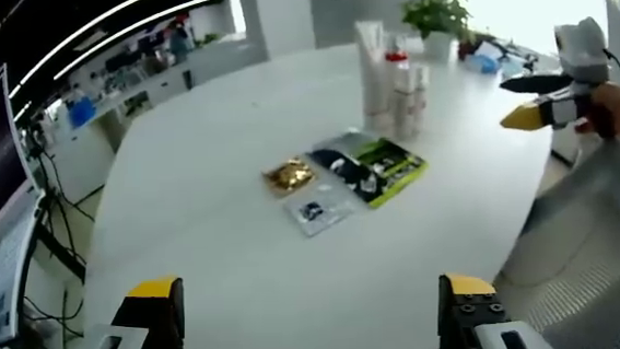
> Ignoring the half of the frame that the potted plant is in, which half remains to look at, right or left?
Left
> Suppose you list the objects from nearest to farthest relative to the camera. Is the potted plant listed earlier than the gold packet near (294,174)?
No
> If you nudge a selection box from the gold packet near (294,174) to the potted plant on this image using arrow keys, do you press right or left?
Right
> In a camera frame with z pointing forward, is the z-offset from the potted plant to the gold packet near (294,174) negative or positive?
Negative
